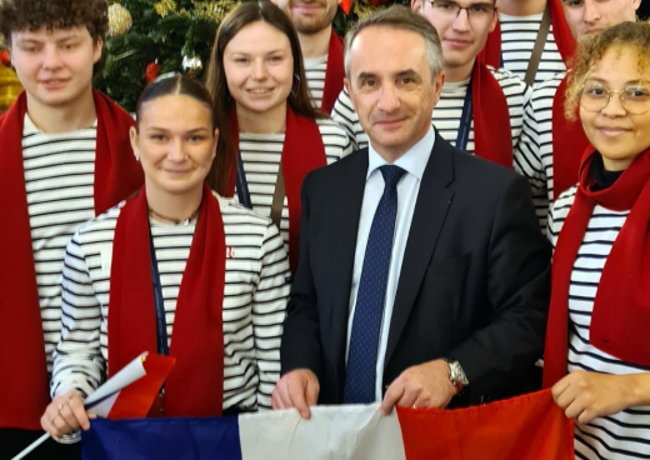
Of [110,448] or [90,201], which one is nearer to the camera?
[110,448]

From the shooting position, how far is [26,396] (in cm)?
217

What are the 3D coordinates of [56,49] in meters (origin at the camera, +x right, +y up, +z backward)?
(-0.62, 0.41, -2.12)

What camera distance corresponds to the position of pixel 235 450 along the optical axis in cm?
176

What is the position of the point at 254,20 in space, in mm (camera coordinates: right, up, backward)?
(-178, 529, -2314)

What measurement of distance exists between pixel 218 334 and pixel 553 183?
3.16ft

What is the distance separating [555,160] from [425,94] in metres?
0.57

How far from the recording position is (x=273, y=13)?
2.34 m

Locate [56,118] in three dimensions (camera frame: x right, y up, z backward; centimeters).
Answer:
(-63, 26, -217)

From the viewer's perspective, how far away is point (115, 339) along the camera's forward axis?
1.96 metres

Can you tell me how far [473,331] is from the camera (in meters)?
1.85

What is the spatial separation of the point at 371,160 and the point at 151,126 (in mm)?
488

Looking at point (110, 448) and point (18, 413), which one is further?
point (18, 413)

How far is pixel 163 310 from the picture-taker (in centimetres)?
199

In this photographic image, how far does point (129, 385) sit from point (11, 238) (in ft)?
1.76

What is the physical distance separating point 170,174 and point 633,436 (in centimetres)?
108

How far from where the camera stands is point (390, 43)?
1913 millimetres

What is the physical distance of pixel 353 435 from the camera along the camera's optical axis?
172 centimetres

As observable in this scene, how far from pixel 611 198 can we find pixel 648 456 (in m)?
0.48

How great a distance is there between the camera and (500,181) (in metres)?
1.85

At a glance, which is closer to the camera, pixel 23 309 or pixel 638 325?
pixel 638 325
